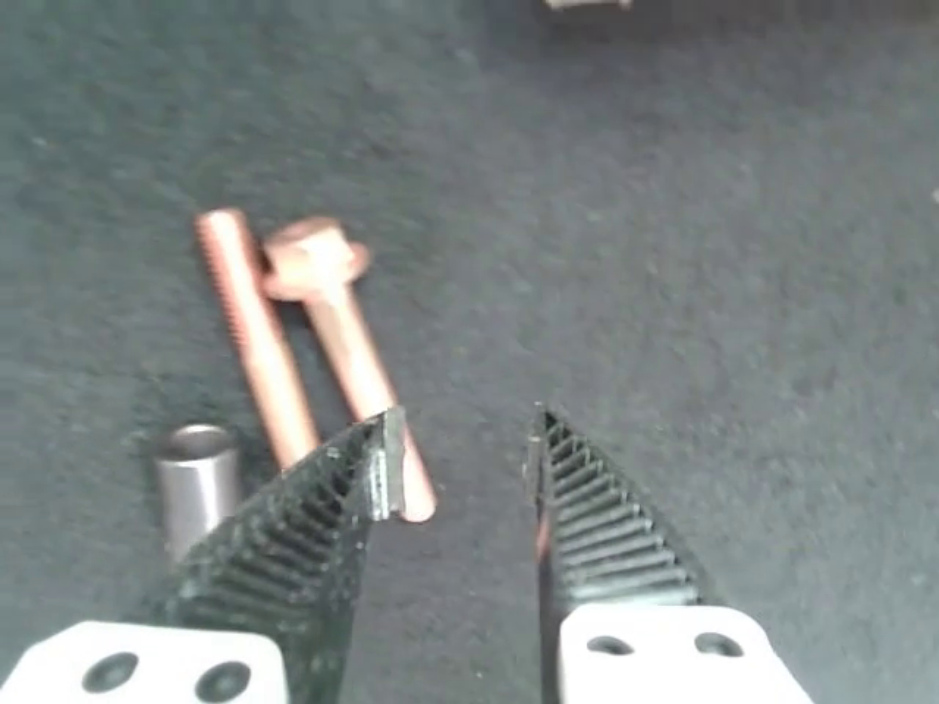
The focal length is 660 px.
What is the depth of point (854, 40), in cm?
13.0
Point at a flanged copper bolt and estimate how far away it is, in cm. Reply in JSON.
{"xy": [348, 373], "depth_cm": 13.6}
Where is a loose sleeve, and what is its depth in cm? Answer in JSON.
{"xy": [200, 484], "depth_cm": 13.8}
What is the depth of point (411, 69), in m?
0.122
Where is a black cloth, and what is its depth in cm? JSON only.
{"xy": [732, 222], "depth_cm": 14.1}
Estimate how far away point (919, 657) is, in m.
0.203
